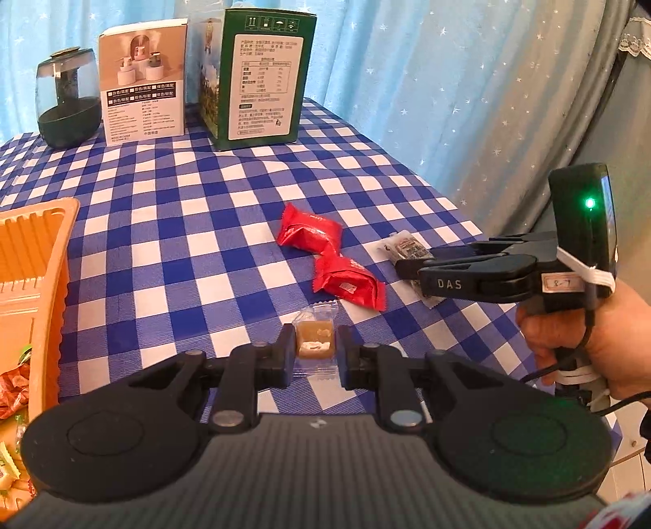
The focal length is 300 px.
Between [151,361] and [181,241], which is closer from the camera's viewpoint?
[151,361]

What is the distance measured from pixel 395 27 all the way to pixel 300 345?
2.522 feet

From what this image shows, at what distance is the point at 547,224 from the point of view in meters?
0.940

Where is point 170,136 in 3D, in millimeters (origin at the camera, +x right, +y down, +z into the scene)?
(-229, -188, 408)

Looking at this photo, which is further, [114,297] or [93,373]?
[114,297]

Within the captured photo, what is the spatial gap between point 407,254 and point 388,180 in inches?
6.32

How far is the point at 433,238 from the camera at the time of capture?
1.131ft

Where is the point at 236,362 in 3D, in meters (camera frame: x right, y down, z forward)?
(-0.024, 0.032, 0.086)

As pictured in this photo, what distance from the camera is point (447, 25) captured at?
554 millimetres

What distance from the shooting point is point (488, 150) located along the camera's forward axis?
0.939 metres

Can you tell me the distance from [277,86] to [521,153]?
94.5 centimetres

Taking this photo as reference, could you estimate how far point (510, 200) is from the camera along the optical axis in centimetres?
98.5

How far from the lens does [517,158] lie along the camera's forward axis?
0.887 metres

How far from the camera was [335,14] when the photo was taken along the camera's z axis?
0.514 meters

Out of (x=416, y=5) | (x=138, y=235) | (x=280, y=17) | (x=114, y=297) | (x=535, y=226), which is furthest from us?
(x=535, y=226)

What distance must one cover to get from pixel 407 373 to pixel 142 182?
1.158ft

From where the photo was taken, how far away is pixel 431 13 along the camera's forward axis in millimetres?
534

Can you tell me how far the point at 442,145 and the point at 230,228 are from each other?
31.34 inches

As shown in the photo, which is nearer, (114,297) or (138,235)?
(114,297)

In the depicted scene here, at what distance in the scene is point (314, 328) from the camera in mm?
138

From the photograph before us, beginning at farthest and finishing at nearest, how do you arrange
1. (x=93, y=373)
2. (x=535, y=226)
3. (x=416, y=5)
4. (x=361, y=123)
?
(x=535, y=226) → (x=361, y=123) → (x=416, y=5) → (x=93, y=373)

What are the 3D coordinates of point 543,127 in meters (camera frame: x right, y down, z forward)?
(0.786, -0.451, 0.766)

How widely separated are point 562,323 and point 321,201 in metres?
0.276
